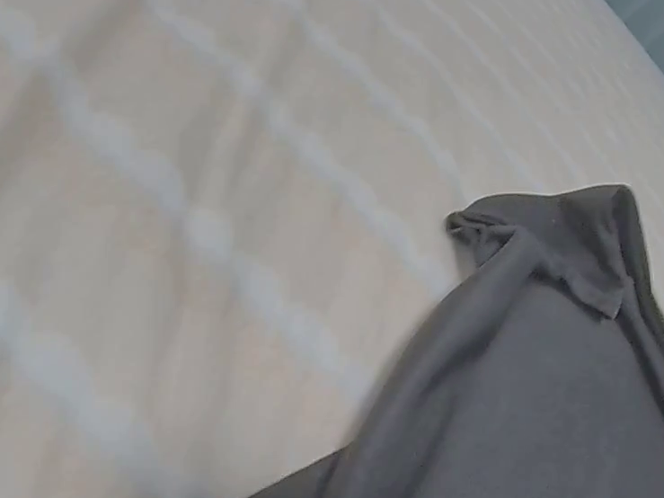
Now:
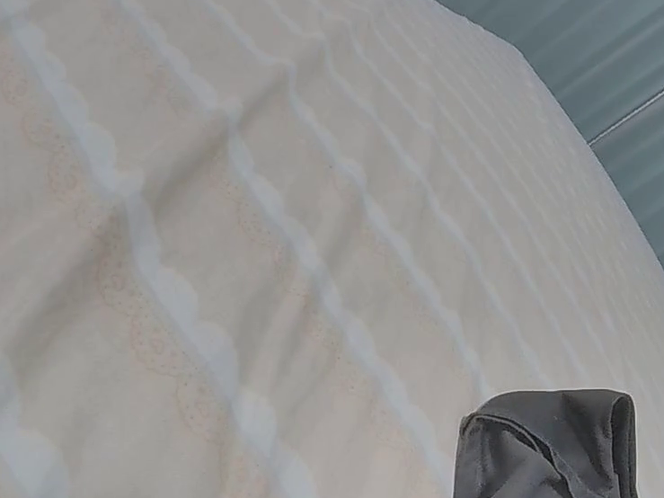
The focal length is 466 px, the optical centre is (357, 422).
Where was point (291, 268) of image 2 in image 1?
[230, 92]
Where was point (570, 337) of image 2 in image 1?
[563, 144]
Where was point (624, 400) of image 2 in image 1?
[624, 192]
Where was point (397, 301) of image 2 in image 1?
[353, 111]
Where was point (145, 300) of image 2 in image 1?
[81, 143]
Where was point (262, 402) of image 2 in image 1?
[214, 215]
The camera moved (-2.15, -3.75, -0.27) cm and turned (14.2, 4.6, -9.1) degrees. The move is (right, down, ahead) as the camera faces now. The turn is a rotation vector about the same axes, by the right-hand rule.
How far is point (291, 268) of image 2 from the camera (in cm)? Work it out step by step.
Same point in image 1: (230, 92)
Lens distortion: too large to triangulate
Depth: about 20.9 cm
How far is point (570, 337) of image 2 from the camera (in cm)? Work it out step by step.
Same point in image 1: (563, 144)
Lens distortion: too large to triangulate
Depth: about 39.7 cm
